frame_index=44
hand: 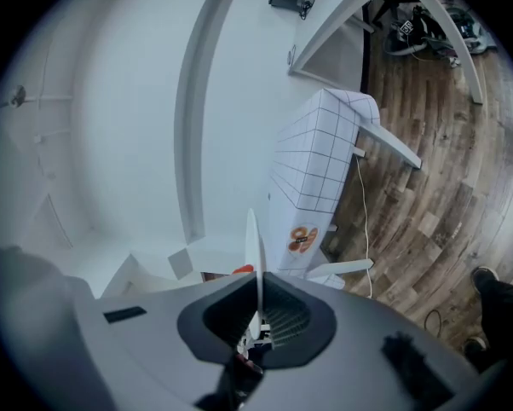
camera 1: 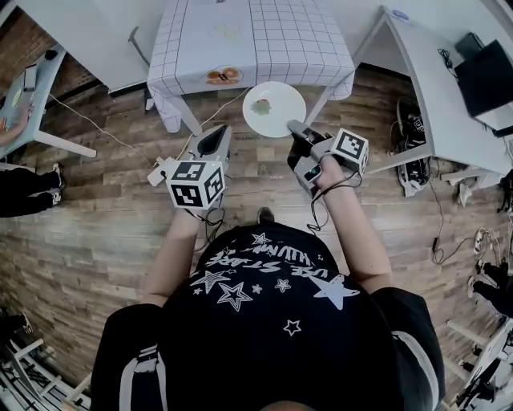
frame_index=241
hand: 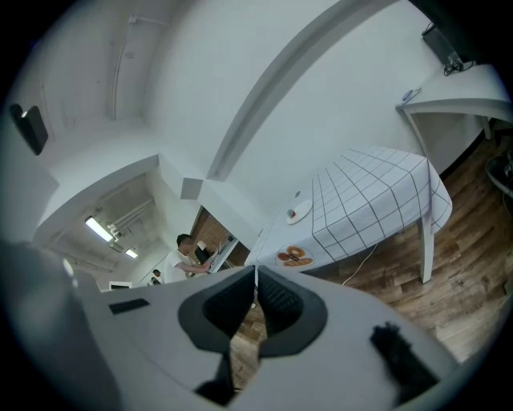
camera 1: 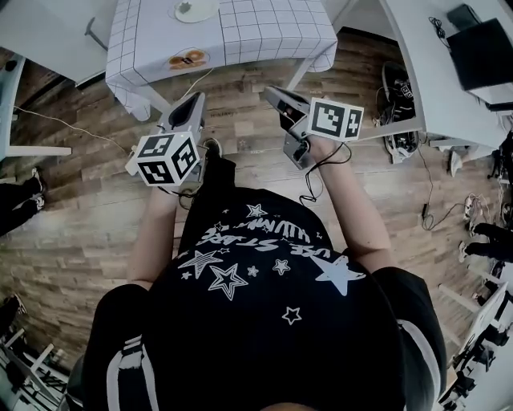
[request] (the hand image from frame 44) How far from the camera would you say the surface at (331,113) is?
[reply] Depth: 0.269 meters.
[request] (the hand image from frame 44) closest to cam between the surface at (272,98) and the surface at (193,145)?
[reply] The surface at (272,98) is nearer the lens.
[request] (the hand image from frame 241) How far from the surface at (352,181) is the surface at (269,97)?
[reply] Approximately 0.576 meters.
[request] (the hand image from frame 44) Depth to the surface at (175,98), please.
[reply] Estimated at 0.479 meters.
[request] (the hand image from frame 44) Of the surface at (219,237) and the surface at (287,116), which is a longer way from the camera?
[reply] The surface at (219,237) is further.
